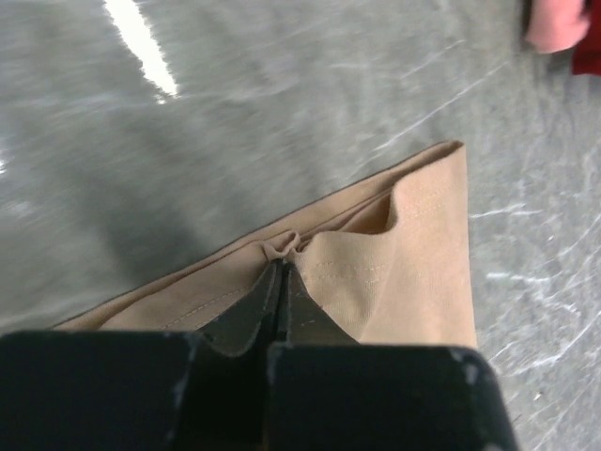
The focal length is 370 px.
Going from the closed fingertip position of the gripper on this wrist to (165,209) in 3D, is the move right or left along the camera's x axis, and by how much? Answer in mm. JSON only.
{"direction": "left", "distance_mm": 40}

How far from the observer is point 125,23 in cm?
10.5

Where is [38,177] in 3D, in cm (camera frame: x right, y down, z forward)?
(-7.7, -1.5, 10.7)

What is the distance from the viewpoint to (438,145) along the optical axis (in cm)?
17.8

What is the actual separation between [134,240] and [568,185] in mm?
272

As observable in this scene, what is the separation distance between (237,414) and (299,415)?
33mm

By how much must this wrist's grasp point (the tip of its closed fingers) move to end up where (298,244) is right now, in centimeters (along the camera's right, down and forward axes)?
(0.5, -1.1, 0.6)

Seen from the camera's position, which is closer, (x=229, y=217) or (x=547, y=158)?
(x=229, y=217)

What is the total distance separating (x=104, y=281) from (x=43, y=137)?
0.049 m

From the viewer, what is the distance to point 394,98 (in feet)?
0.517

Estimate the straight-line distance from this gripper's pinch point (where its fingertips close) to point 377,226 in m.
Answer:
0.051

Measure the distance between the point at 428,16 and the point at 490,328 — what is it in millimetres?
210

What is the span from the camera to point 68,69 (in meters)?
0.102

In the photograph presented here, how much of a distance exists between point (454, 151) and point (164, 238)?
14.2 centimetres

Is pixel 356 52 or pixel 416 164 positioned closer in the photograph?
pixel 356 52

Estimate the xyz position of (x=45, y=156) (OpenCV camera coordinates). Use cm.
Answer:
(-7.4, -2.1, 10.6)

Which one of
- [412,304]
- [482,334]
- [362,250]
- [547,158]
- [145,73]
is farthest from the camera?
[482,334]

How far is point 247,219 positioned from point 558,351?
341 mm

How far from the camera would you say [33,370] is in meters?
0.032

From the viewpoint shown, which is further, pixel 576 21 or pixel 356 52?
pixel 576 21

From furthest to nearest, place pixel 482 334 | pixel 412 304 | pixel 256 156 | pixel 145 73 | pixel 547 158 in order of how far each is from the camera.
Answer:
pixel 482 334 > pixel 547 158 > pixel 412 304 > pixel 256 156 > pixel 145 73

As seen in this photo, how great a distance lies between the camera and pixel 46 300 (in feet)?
0.388

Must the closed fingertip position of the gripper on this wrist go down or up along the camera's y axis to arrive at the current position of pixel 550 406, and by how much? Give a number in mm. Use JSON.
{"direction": "down", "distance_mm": 163}

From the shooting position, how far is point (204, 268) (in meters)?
0.140

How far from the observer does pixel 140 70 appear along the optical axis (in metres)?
0.110

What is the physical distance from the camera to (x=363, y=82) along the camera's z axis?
0.148 m

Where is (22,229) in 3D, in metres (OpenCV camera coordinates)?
(-0.083, 0.001, 0.109)
